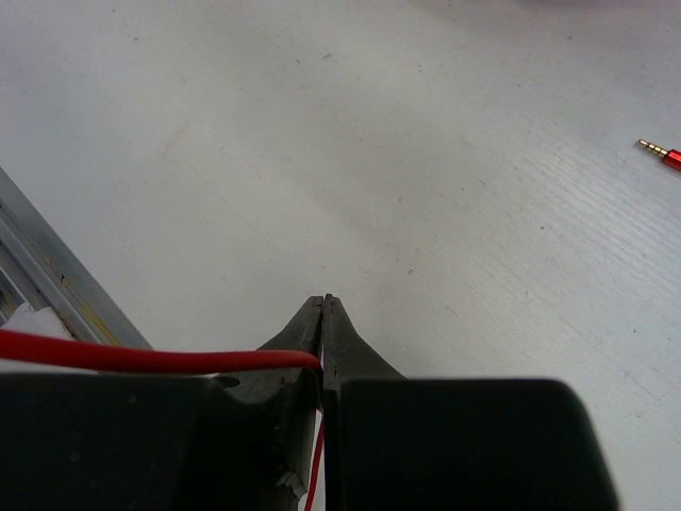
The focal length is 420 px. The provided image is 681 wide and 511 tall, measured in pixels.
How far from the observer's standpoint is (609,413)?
0.20 m

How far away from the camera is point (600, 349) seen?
0.20m

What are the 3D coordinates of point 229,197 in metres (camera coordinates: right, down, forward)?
(-0.069, -0.040, 0.256)

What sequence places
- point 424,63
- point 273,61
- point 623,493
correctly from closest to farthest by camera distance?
point 623,493 < point 424,63 < point 273,61

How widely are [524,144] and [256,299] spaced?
172mm

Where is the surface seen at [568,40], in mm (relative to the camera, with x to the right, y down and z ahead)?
(128, -124, 231)

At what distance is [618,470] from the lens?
191 mm

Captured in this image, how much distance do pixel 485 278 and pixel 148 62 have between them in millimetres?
266

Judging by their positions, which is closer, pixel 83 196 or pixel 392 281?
pixel 392 281

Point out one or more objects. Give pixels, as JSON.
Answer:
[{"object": "cable", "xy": [128, 358]}]

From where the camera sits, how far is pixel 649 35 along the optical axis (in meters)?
0.22

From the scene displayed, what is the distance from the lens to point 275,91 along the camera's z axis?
263 mm

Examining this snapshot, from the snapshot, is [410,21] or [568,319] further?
[410,21]

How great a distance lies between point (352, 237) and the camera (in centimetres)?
23.6

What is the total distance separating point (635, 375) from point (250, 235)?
8.38 inches

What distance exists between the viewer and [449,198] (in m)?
0.23

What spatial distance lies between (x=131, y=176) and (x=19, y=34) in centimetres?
16.6

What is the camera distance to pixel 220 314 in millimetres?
244
